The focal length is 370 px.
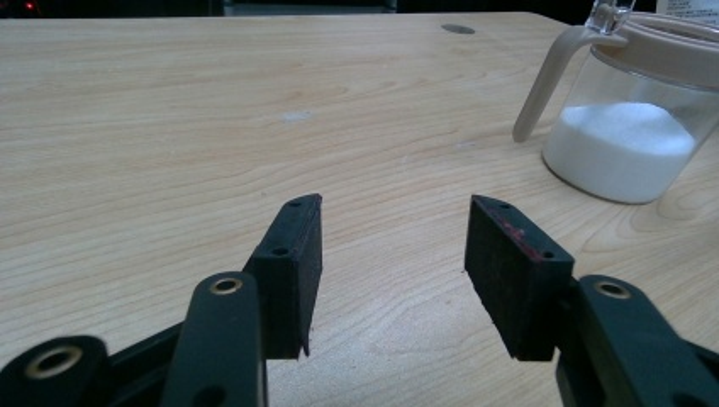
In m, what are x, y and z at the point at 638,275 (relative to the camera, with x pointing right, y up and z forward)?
(0.140, -0.036, 0.184)

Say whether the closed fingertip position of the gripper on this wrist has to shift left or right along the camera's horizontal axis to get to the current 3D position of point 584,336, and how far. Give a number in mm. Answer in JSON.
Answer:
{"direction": "right", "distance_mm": 28}

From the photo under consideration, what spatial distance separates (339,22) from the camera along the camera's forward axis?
482 mm

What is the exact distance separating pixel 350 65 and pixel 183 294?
287 mm

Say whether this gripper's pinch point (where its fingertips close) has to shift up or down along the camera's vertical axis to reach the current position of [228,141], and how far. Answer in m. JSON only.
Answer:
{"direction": "up", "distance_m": 0.048}

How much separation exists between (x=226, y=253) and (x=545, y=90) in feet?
0.639

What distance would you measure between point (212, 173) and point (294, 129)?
7.0 centimetres

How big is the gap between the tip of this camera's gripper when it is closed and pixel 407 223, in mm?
84

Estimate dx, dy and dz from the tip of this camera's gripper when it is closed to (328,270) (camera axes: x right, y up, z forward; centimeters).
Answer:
(-2.4, -2.3, 5.3)

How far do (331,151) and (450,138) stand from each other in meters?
0.093

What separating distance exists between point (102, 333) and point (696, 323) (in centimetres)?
24.7

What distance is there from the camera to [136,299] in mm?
145

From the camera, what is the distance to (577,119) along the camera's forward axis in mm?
227

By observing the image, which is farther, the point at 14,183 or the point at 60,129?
the point at 60,129

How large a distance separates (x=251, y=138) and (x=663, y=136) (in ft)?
0.802

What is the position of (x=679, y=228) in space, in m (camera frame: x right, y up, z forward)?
(0.190, -0.014, 0.217)

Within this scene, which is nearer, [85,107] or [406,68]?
[85,107]

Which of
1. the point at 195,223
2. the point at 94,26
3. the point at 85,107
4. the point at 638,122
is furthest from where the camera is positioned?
the point at 94,26

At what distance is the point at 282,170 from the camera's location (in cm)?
22.1

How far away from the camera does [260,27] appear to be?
433 mm

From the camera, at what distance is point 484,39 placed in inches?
19.50

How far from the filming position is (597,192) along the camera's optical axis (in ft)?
0.752

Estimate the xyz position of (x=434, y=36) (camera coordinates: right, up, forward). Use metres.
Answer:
(0.099, 0.221, 0.484)

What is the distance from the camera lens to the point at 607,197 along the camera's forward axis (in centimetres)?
22.8

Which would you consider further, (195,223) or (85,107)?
(85,107)

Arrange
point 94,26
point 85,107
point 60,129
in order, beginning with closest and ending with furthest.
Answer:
1. point 60,129
2. point 85,107
3. point 94,26

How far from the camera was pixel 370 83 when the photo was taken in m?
0.338
